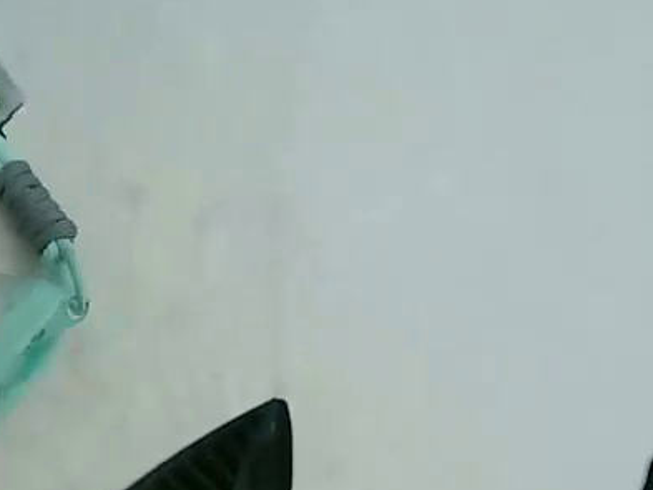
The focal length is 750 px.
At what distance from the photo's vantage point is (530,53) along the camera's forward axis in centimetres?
39.9

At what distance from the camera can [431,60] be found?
0.374 m

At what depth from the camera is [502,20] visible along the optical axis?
1.315 ft

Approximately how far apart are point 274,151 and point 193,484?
0.231 meters

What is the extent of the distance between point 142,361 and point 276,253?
0.070 meters

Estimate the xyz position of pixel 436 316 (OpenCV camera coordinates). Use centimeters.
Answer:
(4.8, 3.1, 32.2)

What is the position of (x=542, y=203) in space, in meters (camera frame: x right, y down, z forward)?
(0.105, -0.020, 0.365)

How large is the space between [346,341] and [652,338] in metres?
0.159

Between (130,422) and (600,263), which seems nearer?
(130,422)

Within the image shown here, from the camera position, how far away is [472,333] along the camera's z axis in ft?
1.067

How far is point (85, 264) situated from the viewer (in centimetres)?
28.0

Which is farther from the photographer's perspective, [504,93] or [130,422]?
[504,93]

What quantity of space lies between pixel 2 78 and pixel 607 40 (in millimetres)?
311

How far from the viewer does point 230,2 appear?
1.134 feet

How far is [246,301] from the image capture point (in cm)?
29.5

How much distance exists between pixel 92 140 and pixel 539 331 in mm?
208

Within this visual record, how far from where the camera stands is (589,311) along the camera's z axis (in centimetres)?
35.1

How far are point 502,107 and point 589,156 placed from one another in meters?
0.053

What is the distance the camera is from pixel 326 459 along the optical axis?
28.3 centimetres

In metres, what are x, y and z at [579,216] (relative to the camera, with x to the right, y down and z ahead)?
(0.124, -0.014, 0.370)
